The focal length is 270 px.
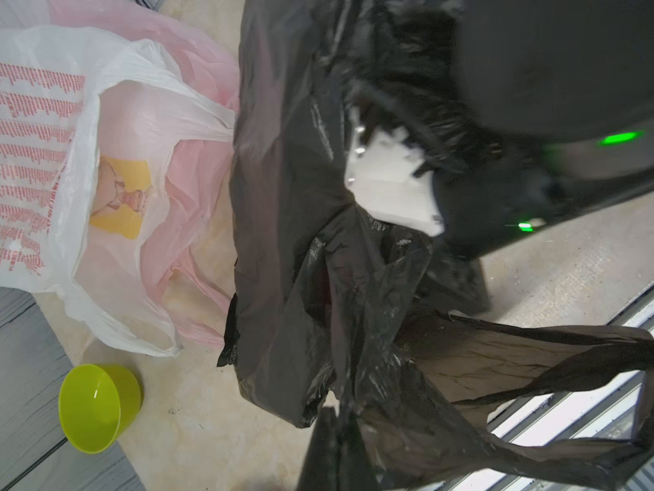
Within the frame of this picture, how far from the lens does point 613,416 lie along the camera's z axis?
26.3 cm

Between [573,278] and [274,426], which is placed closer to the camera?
[573,278]

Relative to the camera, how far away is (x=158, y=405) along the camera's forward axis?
0.39m

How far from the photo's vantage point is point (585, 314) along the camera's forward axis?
0.28 m

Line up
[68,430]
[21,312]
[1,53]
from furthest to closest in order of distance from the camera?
1. [21,312]
2. [68,430]
3. [1,53]

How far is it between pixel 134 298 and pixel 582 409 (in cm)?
48.9

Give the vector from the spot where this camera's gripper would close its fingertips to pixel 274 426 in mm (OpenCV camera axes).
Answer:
(-67, 162, 248)

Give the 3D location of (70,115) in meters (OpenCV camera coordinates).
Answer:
(-0.247, -0.116, 0.267)

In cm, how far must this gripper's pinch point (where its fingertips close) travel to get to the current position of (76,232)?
30.0

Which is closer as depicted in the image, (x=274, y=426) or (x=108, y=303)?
(x=108, y=303)

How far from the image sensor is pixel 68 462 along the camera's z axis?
0.38m

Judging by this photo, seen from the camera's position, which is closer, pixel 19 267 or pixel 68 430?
pixel 19 267

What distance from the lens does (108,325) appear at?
0.895ft

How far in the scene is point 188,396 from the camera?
374 millimetres

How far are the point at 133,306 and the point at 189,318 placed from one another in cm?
8.6

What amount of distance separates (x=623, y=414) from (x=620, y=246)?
153mm

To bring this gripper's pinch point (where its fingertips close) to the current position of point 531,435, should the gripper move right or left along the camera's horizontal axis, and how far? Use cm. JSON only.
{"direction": "right", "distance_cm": 21.2}

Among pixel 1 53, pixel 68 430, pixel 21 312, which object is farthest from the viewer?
pixel 21 312

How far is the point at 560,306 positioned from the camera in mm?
281

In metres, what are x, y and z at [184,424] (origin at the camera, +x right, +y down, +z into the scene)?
(-0.200, 0.234, 0.372)

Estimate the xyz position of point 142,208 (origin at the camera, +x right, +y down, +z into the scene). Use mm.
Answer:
(-229, -42, 341)

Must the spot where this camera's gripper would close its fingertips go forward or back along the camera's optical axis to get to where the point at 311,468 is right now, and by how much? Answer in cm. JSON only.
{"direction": "back", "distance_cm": 2.9}

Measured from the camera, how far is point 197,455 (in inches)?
14.31

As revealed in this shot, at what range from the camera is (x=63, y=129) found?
267 millimetres

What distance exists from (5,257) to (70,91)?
6.61 inches

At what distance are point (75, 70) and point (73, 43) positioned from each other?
0.02 m

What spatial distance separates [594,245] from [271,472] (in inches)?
17.24
